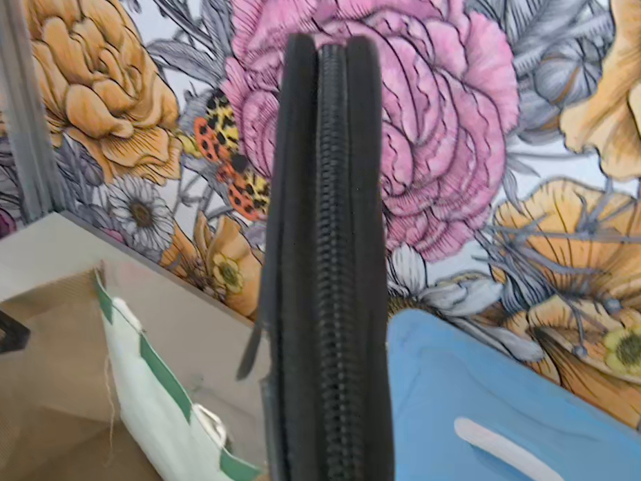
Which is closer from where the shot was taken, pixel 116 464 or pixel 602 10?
pixel 602 10

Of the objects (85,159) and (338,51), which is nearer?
(338,51)

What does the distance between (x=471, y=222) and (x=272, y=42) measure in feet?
0.892

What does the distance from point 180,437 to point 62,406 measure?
156mm

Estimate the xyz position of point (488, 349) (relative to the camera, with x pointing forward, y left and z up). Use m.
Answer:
(0.522, -0.196, -0.120)

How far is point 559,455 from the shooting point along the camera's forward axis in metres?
0.437

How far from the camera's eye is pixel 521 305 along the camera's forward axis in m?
0.512

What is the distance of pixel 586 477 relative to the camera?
16.70 inches

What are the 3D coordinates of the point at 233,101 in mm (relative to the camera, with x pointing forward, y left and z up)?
(577, 101, 146)

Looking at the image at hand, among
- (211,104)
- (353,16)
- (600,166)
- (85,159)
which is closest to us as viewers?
(600,166)

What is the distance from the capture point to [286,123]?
78 millimetres

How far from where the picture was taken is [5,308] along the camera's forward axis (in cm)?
37.2

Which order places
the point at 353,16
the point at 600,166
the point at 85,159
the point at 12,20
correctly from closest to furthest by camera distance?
the point at 600,166 → the point at 353,16 → the point at 12,20 → the point at 85,159

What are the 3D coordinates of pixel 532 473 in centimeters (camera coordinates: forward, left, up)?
(41.2, -20.4, -20.8)

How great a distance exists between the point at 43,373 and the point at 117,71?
0.379 m

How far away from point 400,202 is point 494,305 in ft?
0.508

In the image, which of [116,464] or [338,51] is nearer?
[338,51]

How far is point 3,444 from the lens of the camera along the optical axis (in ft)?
1.358

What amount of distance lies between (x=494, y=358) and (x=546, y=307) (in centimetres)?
7.6

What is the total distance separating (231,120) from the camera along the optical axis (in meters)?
0.591

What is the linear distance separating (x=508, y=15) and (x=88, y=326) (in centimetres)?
44.3

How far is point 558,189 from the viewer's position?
17.41 inches

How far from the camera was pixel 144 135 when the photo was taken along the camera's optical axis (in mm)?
669
